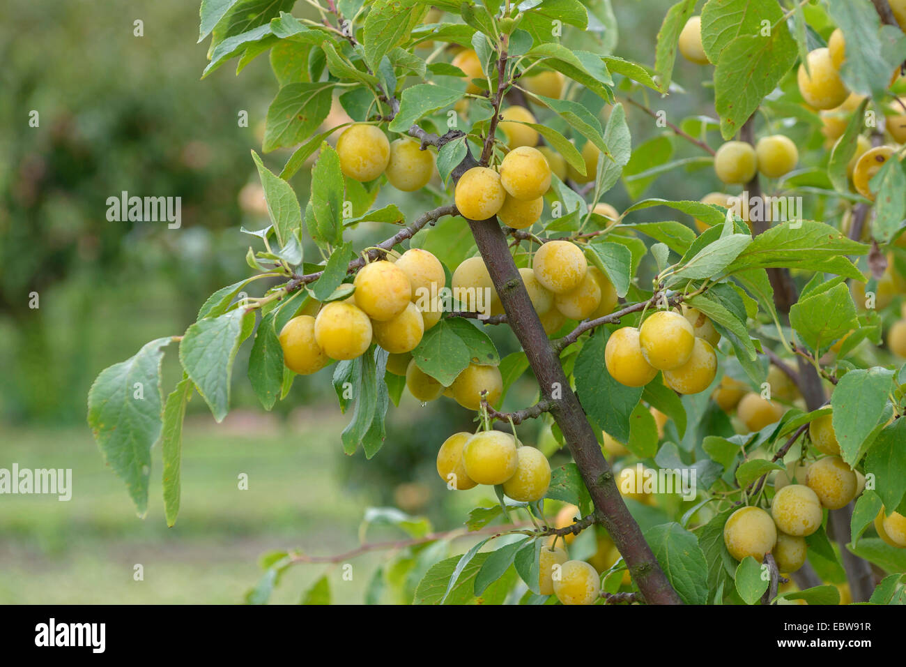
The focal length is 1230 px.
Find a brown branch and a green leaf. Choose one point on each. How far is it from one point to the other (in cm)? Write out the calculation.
Brown branch: at (568, 410), depth ≈ 70.5 cm
Green leaf: at (129, 416), depth ≈ 59.9 cm
Difference across the image ≈ 22.3 cm
Depth difference = 70.5 - 59.9 = 10.6 cm
Straight-line distance = sqrt(difference across the image^2 + depth difference^2) = sqrt(22.3^2 + 10.6^2) = 24.7 cm
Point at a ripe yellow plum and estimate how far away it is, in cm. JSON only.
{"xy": [381, 290], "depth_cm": 62.5}
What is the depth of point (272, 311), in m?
0.652
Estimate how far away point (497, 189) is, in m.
0.679
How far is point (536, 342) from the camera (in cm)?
69.6
